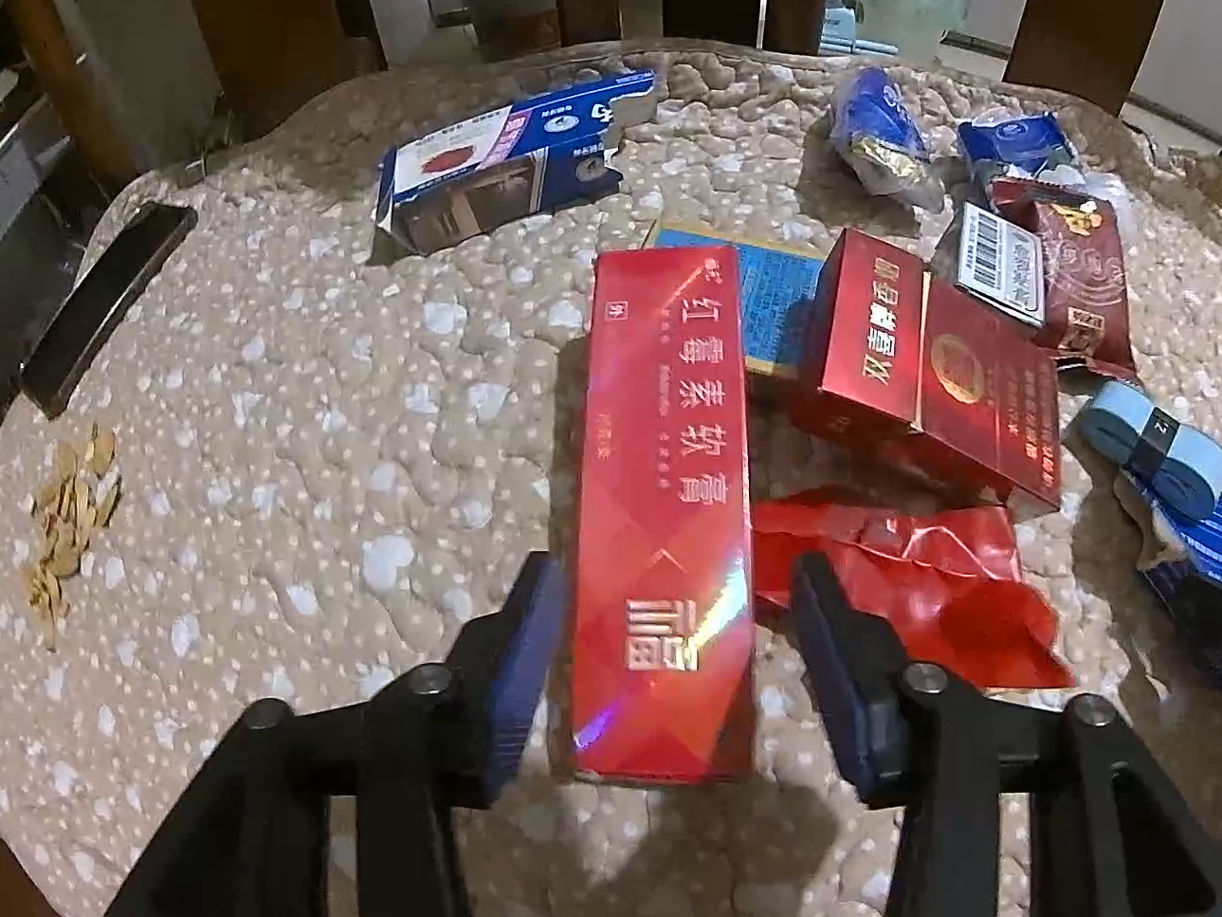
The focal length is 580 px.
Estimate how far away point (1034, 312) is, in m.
0.16
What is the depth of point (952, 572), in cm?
13.6
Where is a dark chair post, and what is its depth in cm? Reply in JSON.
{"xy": [1067, 12], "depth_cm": 21.3}
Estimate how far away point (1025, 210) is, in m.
0.19
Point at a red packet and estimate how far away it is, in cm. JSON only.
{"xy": [662, 688], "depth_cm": 11.1}
